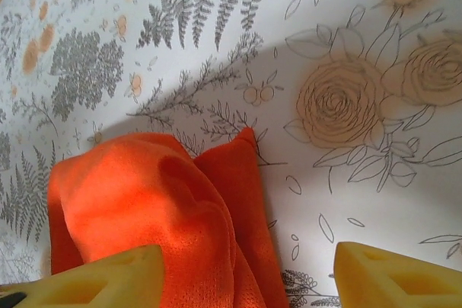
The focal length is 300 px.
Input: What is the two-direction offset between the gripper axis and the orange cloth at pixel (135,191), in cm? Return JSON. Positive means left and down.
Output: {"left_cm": 4.7, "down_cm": -0.1}
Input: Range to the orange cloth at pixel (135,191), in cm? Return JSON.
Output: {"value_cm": 12.5}
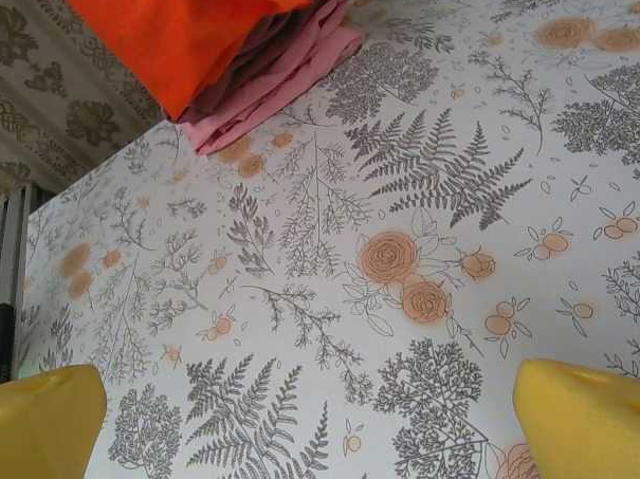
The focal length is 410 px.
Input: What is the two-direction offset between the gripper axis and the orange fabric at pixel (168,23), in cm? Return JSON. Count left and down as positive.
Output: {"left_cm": 9.9, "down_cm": -7.8}
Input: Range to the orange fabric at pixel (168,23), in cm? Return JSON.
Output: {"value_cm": 30.2}
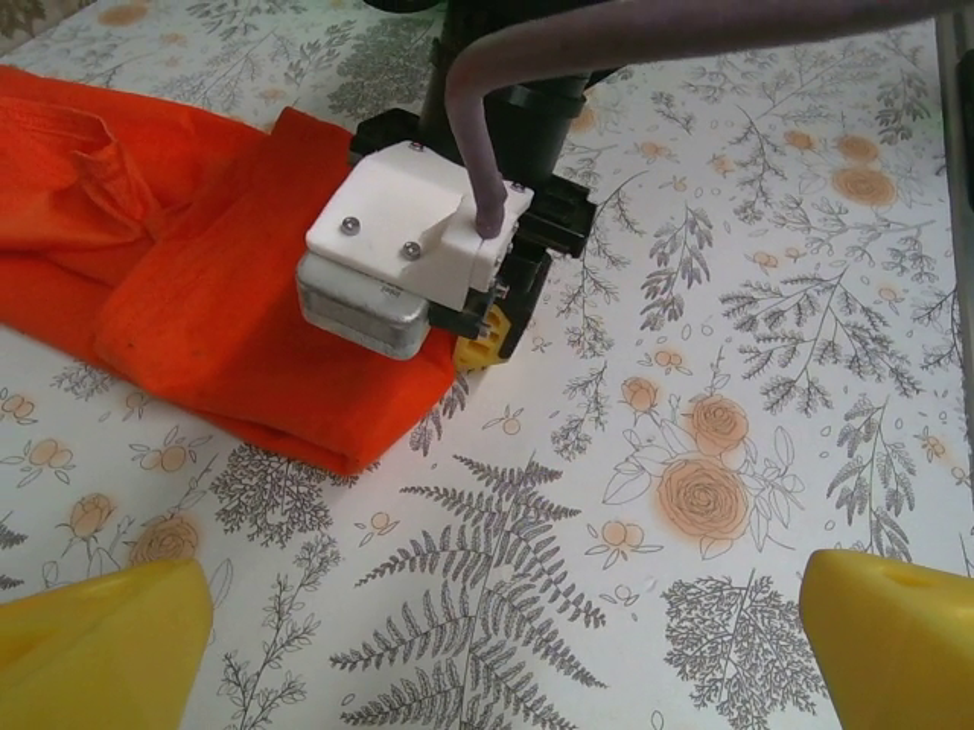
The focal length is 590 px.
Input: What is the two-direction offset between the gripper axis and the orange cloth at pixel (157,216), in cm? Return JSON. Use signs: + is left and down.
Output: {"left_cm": 18.9, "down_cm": -0.4}
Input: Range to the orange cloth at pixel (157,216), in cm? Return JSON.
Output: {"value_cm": 32.7}
